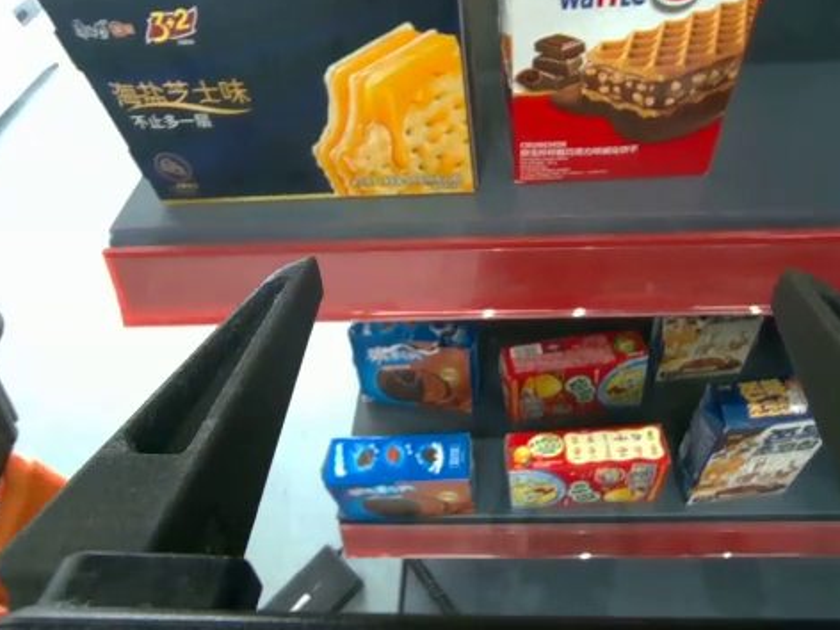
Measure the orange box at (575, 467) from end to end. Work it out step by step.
True size: about 14.3 cm
Opposite edges: (508, 472), (670, 462)
Size in pixels = sqrt((670 - 508)^2 + (472 - 462)^2) = 162 px
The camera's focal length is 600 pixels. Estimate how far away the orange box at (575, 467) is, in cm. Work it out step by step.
Distance from the camera = focal length * true size / size in pixels = 600 * 14.3 / 162 = 53.0 cm
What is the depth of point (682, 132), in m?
0.27
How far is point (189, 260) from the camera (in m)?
0.28
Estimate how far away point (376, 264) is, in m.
0.27
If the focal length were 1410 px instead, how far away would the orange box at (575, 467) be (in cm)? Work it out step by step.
Distance from the camera = focal length * true size / size in pixels = 1410 * 14.3 / 162 = 124.5 cm
